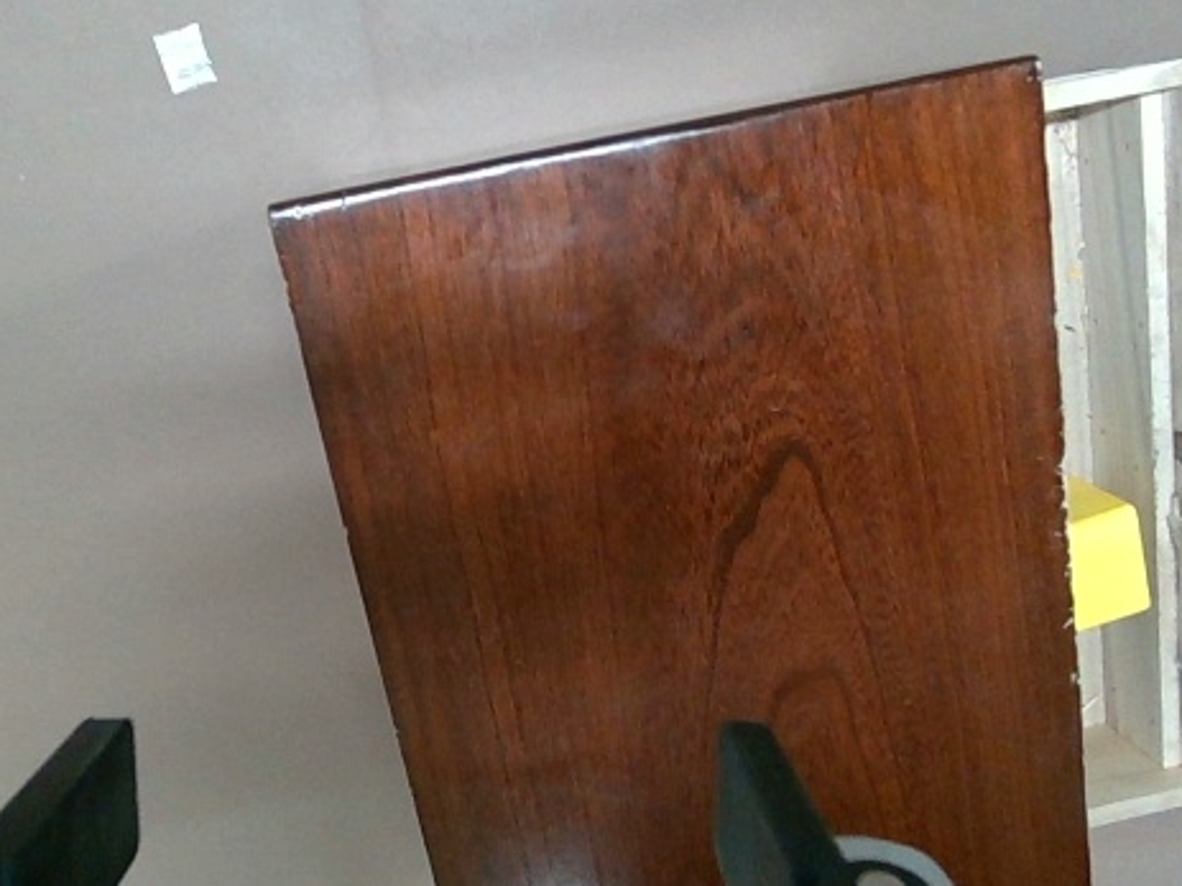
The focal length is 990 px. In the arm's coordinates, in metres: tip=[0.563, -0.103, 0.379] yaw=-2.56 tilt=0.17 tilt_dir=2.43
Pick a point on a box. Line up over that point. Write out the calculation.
Box: at (710, 514)
Spot straight below the gripper: (434, 428)
Offset right in the picture ≈ 0.096 m
Offset up in the picture ≈ -0.036 m
Picture right, in the arm's axes = (cos(yaw), sin(yaw)) = (cos(-2.56), sin(-2.56)) = (-0.836, -0.549)
Picture up, in the arm's axes = (-sin(yaw), cos(yaw)) = (0.549, -0.836)
Move = offset right × picture right + offset up × picture up = 0.096 × (-0.836, -0.549) + (-0.036) × (0.549, -0.836) = (-0.100, -0.023) m
New position = tip + move = (0.563, -0.103) + (-0.100, -0.023) = (0.463, -0.126) m
Length of the move = √((-0.100)² + (-0.023)²) = 0.103 m
Lined up already (within 0.02 m)? 0.103 ≥ 0.02, so no
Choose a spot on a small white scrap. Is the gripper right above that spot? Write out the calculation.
Small white scrap: at (185, 60)
Spot straight below the gripper: (434, 428)
Offset right in the picture ≈ -0.122 m
Offset up in the picture ≈ 0.134 m
Picture right, in the arm's axes = (cos(yaw), sin(yaw)) = (cos(-2.56), sin(-2.56)) = (-0.836, -0.549)
Picture up, in the arm's axes = (-sin(yaw), cos(yaw)) = (0.549, -0.836)
Move = offset right × picture right + offset up × picture up = -0.122 × (-0.836, -0.549) + 0.134 × (0.549, -0.836) = (0.176, -0.045) m
New position = tip + move = (0.563, -0.103) + (0.176, -0.045) = (0.739, -0.148) m
Length of the move = √(0.176² + (-0.045)²) = 0.182 m
Lined up (within 0.02 m)? 0.182 ≥ 0.02, so no
